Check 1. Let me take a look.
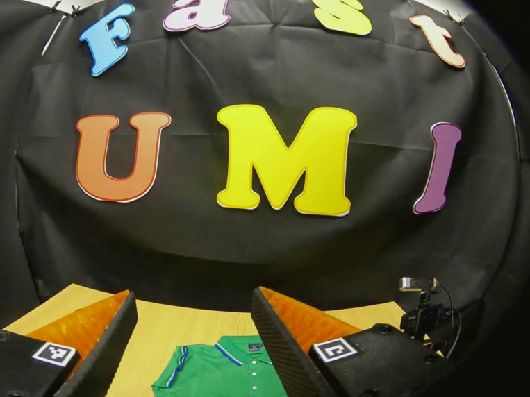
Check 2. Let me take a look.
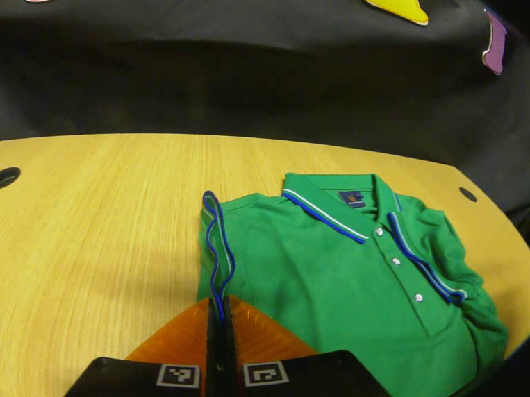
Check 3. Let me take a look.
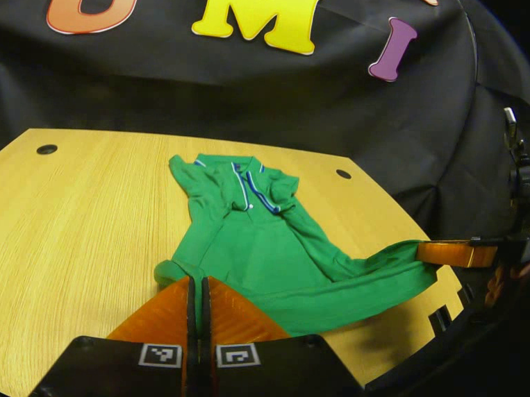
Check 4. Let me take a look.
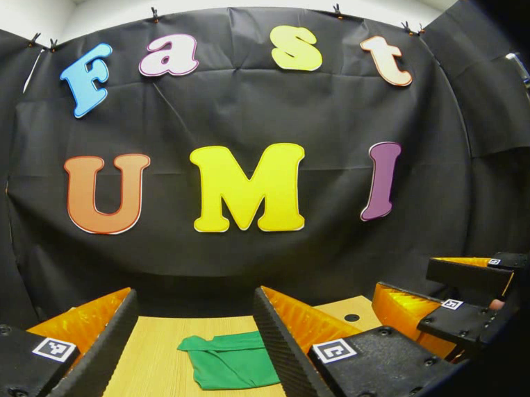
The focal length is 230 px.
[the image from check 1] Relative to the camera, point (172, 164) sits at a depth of 494mm.
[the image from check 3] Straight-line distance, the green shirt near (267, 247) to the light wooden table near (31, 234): 378mm.
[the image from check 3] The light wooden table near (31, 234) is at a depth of 183mm.
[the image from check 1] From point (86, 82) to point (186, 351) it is 881mm.
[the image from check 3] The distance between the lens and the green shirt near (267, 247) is 356mm.
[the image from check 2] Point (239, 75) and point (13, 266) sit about 373mm from each other.
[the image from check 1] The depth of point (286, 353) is 82mm.
